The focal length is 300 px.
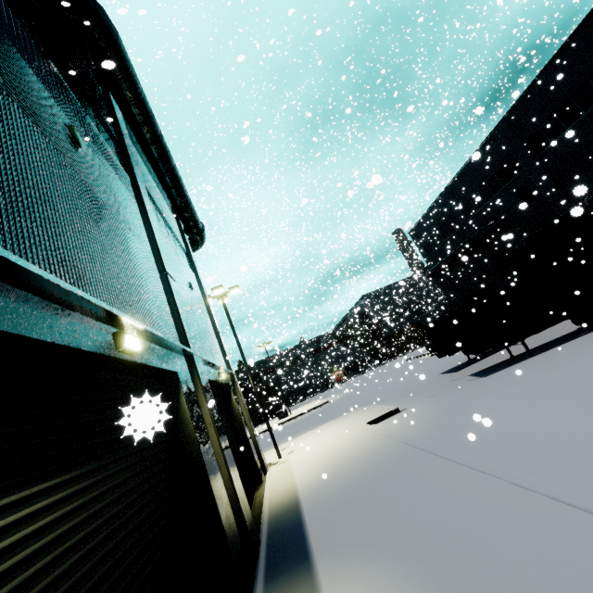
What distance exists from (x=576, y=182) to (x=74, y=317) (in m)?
28.1

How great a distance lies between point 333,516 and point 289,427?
75.6 ft

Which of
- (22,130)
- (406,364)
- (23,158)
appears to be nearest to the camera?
(23,158)

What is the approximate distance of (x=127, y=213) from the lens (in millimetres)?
7523

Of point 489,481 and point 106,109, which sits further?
point 106,109

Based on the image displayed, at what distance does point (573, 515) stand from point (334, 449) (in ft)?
31.3

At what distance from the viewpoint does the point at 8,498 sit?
2291mm

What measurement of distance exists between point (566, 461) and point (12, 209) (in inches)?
374

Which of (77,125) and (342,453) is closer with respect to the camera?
(77,125)

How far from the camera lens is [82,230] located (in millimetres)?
4570

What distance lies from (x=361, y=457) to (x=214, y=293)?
11.6 meters

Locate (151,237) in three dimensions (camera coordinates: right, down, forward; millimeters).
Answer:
(-4268, -1732, 8727)

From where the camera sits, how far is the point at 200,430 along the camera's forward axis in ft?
22.0

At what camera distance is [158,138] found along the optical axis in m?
11.3

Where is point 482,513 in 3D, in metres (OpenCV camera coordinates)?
(3.06, 3.58, 4.88)

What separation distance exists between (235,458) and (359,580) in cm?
733

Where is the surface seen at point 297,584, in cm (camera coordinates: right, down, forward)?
(2, 500, 516)

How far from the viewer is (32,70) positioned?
499cm

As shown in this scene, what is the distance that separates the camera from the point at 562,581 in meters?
3.27

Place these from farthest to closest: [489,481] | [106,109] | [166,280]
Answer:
[106,109]
[166,280]
[489,481]

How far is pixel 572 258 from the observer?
554 inches

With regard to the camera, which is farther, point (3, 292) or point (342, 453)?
point (342, 453)

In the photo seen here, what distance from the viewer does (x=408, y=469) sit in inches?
304
